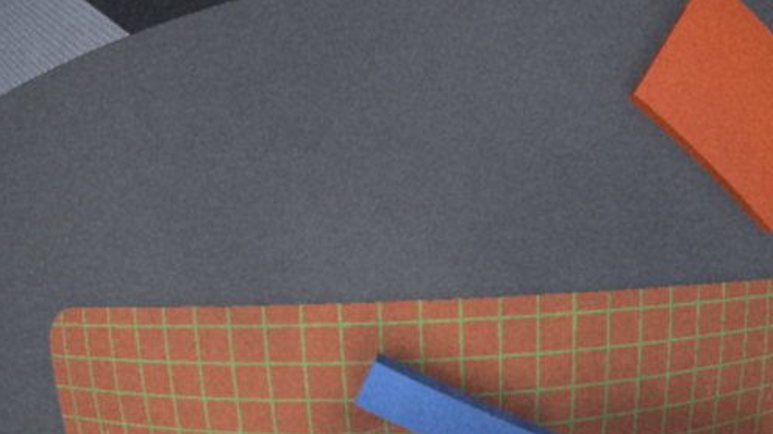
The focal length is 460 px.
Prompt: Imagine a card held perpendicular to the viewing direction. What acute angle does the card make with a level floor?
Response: Around 5 degrees.

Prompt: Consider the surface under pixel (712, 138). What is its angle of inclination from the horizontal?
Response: Around 0 degrees.

